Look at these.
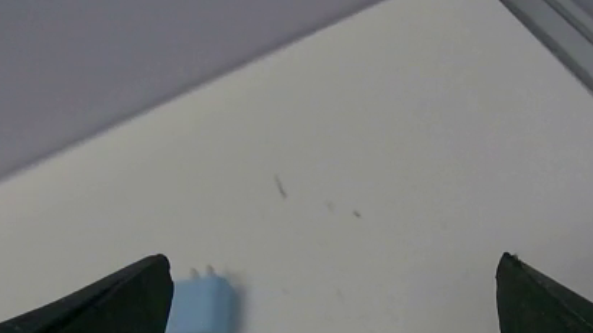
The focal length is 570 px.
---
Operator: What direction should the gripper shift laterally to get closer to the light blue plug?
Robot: left
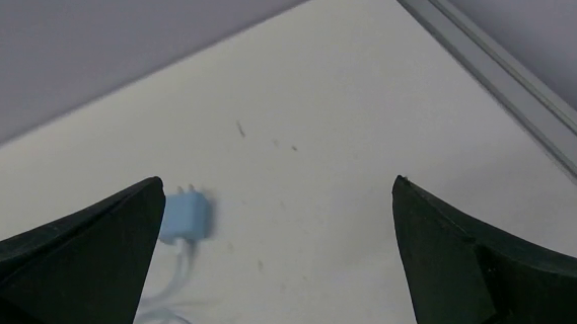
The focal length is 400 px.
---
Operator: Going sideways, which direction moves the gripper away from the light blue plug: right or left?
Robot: right
